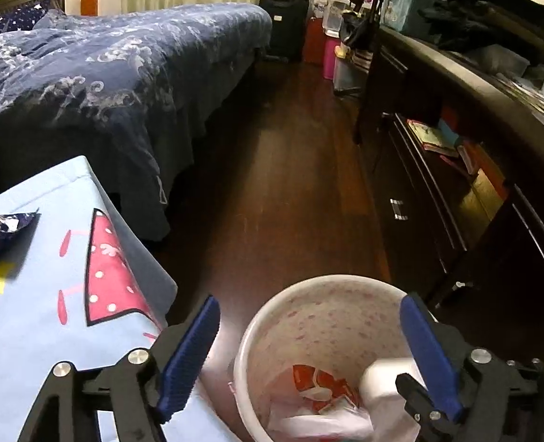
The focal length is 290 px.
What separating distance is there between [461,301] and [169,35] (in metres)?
0.849

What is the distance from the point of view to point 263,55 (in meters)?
2.377

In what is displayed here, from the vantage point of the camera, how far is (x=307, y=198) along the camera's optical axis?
1.067 meters

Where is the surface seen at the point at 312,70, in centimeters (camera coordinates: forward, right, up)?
(237.4, 33.8, 136.8)

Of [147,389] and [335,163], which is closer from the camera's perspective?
[147,389]

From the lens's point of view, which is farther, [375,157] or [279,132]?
[279,132]

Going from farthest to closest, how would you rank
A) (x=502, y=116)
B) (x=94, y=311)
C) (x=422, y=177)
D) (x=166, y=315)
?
(x=166, y=315)
(x=422, y=177)
(x=502, y=116)
(x=94, y=311)

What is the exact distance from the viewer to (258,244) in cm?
89.2

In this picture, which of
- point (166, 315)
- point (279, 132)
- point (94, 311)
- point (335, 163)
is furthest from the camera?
point (279, 132)

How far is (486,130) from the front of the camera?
377 mm

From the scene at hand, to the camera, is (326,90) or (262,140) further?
(326,90)

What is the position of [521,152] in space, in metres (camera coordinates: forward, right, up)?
(0.284, 0.342, 0.098)

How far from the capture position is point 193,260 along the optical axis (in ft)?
2.709

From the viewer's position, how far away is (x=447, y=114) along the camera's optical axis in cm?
75.1

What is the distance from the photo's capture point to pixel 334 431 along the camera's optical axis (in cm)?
32.8

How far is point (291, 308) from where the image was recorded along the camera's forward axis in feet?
1.008

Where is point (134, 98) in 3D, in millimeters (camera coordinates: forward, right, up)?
(456, -256, 218)

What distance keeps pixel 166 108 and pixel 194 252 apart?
0.429m

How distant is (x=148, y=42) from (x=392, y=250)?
2.811 ft

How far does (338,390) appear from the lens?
412mm

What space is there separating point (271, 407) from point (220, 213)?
69.1 centimetres

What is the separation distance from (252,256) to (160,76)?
21.69 inches

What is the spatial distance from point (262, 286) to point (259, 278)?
0.028 m
